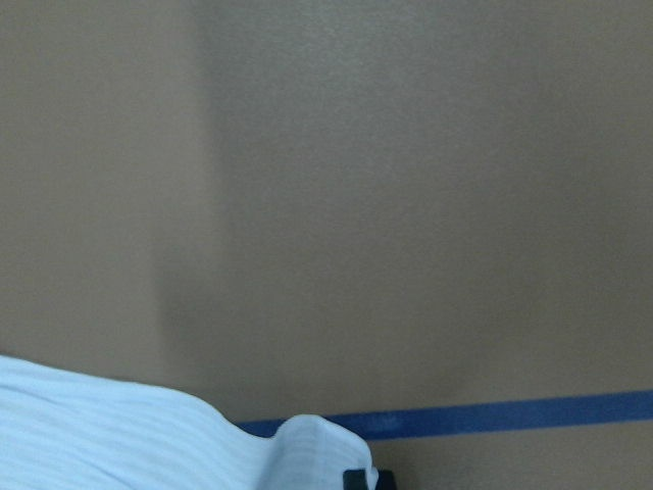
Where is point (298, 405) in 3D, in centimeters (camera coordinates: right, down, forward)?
(-1.0, 5.7, 16.5)

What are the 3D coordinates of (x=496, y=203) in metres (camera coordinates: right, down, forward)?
(0.056, -0.013, 0.157)

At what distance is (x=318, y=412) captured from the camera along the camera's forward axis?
0.539 ft

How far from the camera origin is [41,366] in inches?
6.70

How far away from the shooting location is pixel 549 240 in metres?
0.156

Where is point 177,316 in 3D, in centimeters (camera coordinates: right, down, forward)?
(-5.3, 2.6, 16.7)

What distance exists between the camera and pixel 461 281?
159 mm

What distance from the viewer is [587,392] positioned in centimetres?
15.7

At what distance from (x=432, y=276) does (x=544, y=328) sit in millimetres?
41

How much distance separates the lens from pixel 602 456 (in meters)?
0.157

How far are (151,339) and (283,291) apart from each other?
5.1 cm

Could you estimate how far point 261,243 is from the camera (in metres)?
0.164

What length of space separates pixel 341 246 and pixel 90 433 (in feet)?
0.369

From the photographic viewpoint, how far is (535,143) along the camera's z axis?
15.6cm

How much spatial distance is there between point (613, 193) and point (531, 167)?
28 mm

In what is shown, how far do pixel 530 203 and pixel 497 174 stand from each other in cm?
1.5

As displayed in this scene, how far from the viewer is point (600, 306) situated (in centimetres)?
15.6

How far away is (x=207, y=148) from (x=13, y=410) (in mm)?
118
